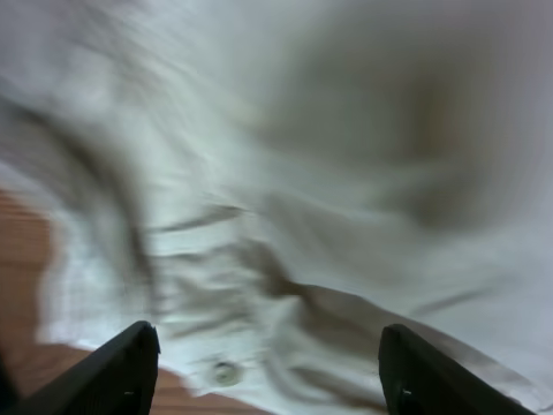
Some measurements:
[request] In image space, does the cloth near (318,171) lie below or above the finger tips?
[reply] above
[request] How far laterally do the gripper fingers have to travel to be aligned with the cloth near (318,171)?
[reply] right by 2.6 cm
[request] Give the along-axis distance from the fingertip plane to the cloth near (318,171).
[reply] 11.5 cm
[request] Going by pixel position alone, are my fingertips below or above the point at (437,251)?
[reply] below
